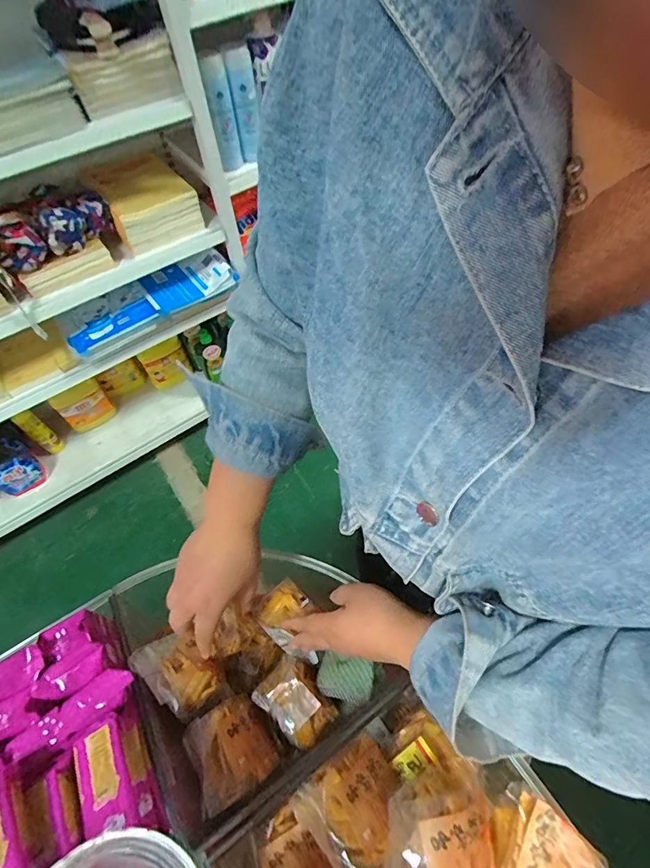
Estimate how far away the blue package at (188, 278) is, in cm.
115.4
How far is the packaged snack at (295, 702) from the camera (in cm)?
49.4
